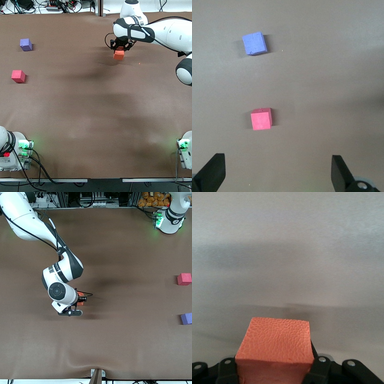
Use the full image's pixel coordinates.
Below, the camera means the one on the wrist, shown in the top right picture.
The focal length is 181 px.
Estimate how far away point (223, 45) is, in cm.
62.3
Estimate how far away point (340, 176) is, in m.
0.126
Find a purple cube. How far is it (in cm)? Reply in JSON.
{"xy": [255, 43], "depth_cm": 56.5}
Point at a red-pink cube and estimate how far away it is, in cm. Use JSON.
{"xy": [261, 120], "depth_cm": 60.8}
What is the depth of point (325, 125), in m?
0.673
